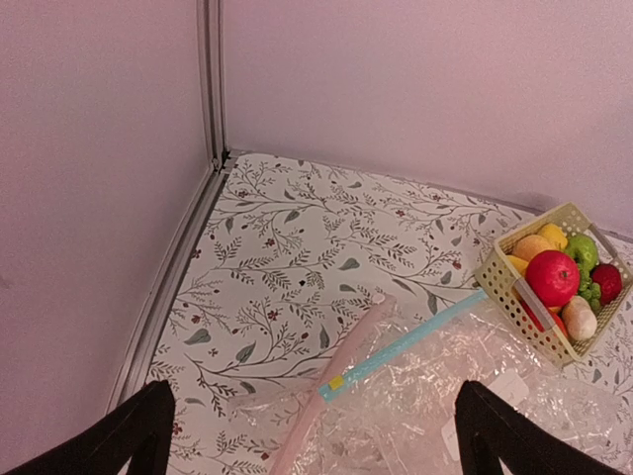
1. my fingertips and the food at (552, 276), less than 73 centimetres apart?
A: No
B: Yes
B: Yes
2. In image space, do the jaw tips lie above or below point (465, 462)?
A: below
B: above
B: above
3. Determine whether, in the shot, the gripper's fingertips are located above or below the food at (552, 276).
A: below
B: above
A: below
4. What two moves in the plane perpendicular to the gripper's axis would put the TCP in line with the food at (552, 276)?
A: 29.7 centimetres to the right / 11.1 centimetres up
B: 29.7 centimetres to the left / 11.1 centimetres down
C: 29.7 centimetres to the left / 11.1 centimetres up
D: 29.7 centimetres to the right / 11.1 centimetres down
D: 29.7 centimetres to the right / 11.1 centimetres down
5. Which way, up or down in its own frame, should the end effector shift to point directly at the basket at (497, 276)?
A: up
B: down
B: down
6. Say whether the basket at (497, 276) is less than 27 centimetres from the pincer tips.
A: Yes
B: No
B: No
